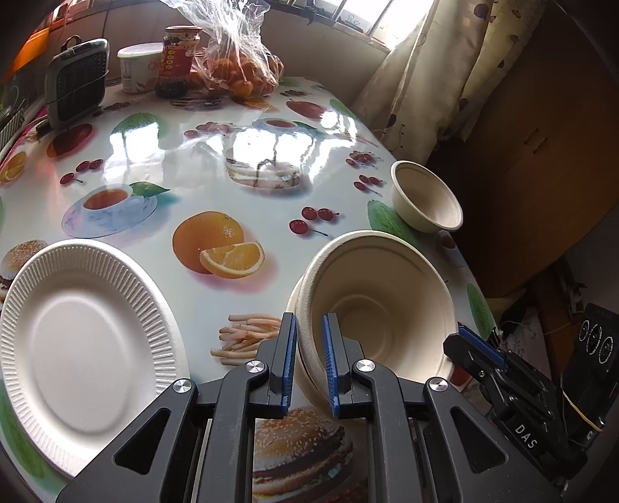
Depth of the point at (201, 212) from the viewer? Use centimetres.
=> 20 cm
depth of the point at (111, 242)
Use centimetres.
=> 15 cm
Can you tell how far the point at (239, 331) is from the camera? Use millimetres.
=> 166 mm
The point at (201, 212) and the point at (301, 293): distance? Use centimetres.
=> 14 cm
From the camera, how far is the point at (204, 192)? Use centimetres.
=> 22 cm
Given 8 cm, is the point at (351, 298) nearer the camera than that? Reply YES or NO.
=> NO
